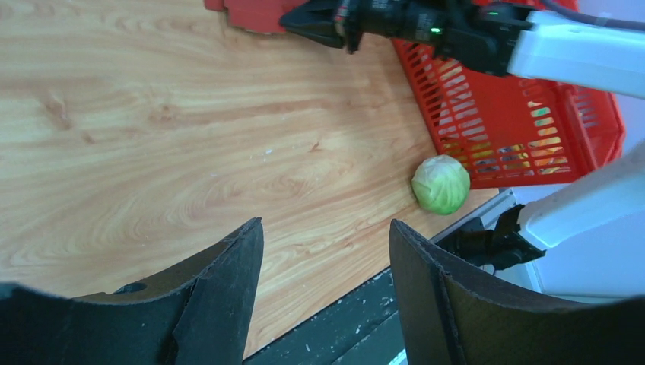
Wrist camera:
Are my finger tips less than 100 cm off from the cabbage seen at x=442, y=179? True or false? True
